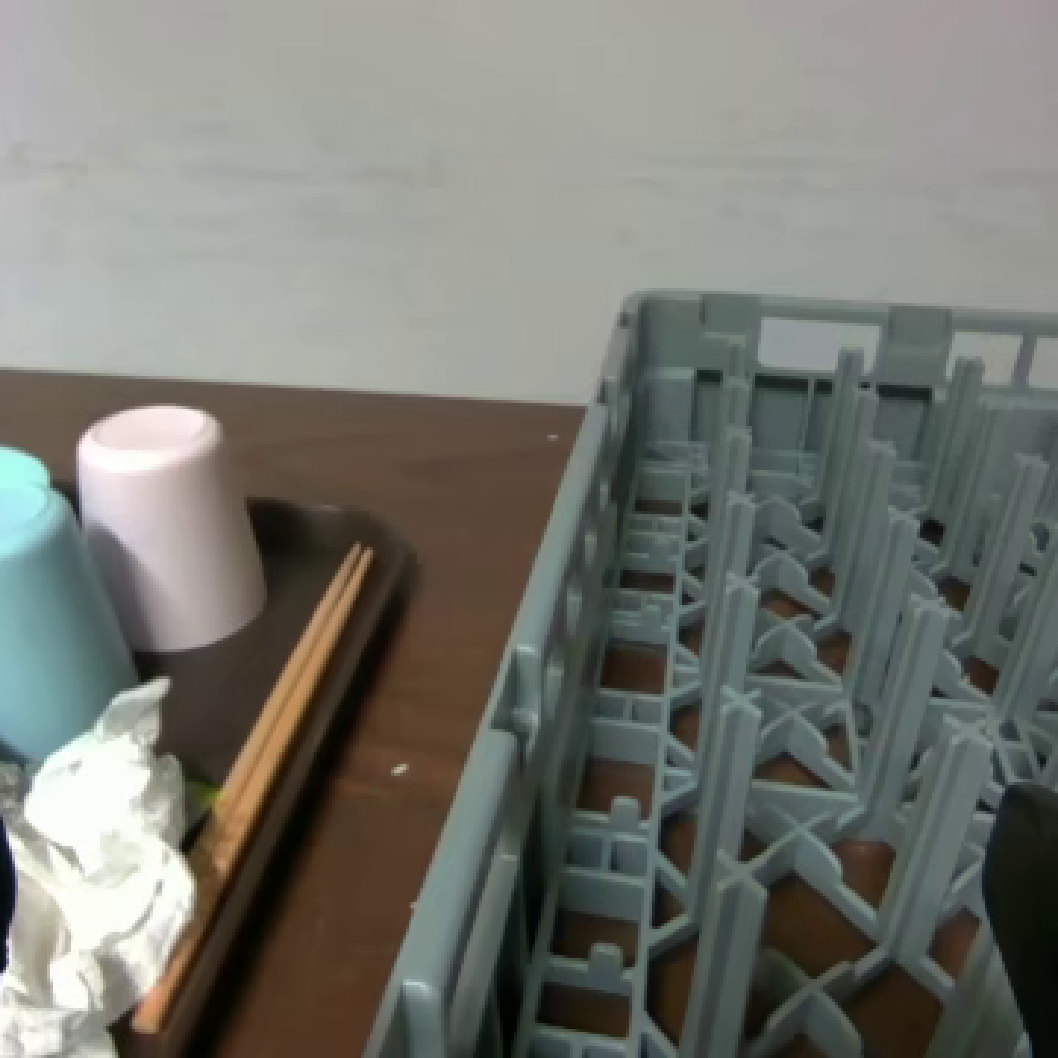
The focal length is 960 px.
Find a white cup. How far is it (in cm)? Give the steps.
Location: (163, 498)
Opposite edges: (134, 408), (201, 645)
Apparent size = √((201 - 134)² + (645 - 408)²) = 246 px
True size ≈ 10.0 cm
Depth = focal length × true size / apparent size = 960 × 10.0 / 246 = 39.0 cm
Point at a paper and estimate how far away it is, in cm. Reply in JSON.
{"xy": [95, 809], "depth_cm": 27.5}
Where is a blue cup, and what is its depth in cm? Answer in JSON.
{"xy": [13, 627], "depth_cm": 30.7}
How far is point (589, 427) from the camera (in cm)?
31.6
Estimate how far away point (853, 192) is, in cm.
53.5
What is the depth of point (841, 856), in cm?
29.8
